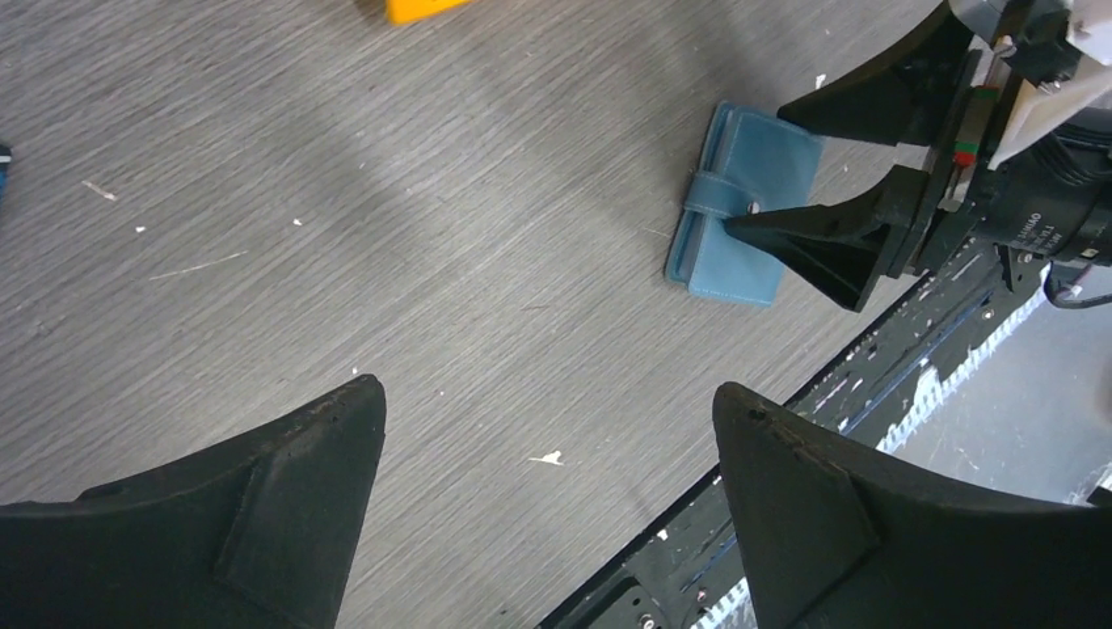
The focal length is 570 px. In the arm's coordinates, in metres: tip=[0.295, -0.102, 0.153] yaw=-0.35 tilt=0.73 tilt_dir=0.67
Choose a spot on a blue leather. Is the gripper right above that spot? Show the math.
Blue leather: at (758, 163)
Where the gripper would land: (425, 286)
Error right in the picture ~ 0.183 m
Error up in the picture ~ 0.056 m
Picture right, in the arm's axes = (cos(yaw), sin(yaw)) = (cos(-0.35), sin(-0.35)) = (0.939, -0.343)
Picture up, in the arm's axes = (-sin(yaw), cos(yaw)) = (0.343, 0.939)
Move = error right * picture right + error up * picture up = 0.183 * (0.939, -0.343) + 0.056 * (0.343, 0.939) = (0.191, -0.010) m
Target = tip + move = (0.295, -0.102) + (0.191, -0.010) = (0.486, -0.112) m
Length of the move = sqrt(0.191**2 + (-0.010)**2) = 0.191 m
Lined up (within 0.02 m)? 0.191 >= 0.02, so no
